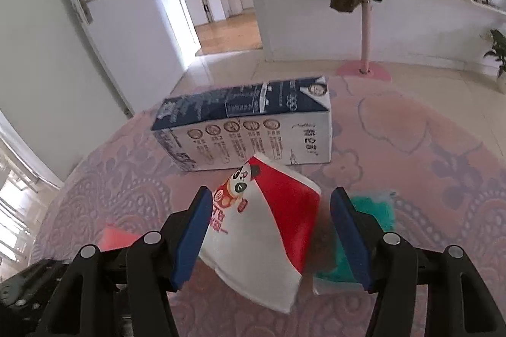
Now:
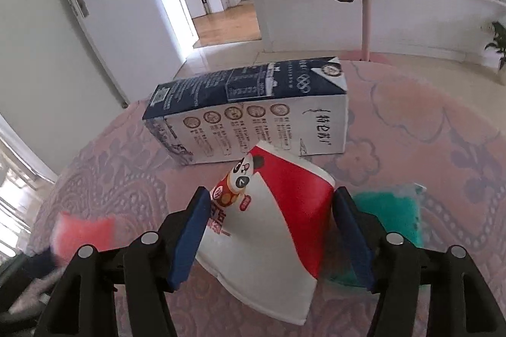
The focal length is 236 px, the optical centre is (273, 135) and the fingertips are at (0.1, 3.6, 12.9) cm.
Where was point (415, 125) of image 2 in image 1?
[398, 137]
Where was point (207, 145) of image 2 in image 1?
[208, 154]
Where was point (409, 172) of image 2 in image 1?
[389, 180]
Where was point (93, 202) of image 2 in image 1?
[102, 204]
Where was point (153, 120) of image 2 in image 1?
[160, 131]
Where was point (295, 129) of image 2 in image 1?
[285, 141]
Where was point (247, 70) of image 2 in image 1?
[244, 89]
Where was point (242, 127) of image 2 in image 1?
[239, 139]
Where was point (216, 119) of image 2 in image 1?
[216, 131]
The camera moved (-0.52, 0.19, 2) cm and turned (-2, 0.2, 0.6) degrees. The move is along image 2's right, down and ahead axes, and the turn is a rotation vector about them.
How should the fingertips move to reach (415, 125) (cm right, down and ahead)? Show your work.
In image 1: (398, 137)
Lens distortion: too large to triangulate
Estimated depth ≈ 15.4 cm
Right of the camera ≈ 10.7 cm
Down from the camera ≈ -0.7 cm
Offset = (right, down, depth) − fingertips = (10.7, -0.7, 15.4) − (0.1, 3.6, 12.9) = (10.6, -4.3, 2.5) cm
Would the fingertips close on that exact spot? no
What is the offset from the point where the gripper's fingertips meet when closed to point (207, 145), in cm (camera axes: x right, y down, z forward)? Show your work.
In image 1: (208, 154)
Lens distortion: small
With the camera's turn undone = (208, 154) rotated by (2, -0.2, -0.6) degrees = (207, 146)
Parallax in y = 146 − 145 = 1 px, too small to triangulate
Estimated depth ≈ 15.5 cm
Right of the camera ≈ -4.5 cm
Down from the camera ≈ 0.6 cm
Offset = (right, down, depth) − fingertips = (-4.5, 0.6, 15.5) − (0.1, 3.6, 12.9) = (-4.6, -3.0, 2.6) cm
Would the fingertips close on that exact spot? no
